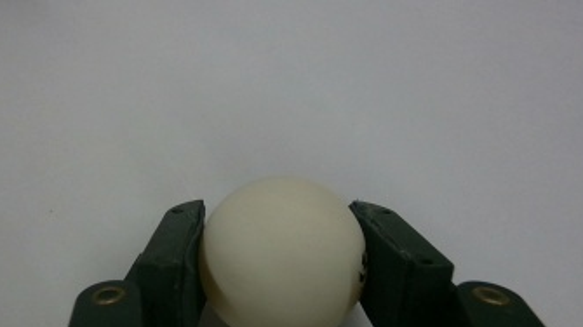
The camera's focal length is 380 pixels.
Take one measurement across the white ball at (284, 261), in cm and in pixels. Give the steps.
Actual span ~ 3.0 cm
Endpoints: (201, 261), (362, 261)
Span in the image = 362 - 201 = 161 px
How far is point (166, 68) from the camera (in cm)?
14.8
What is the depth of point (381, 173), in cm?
13.1
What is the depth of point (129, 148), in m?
0.13
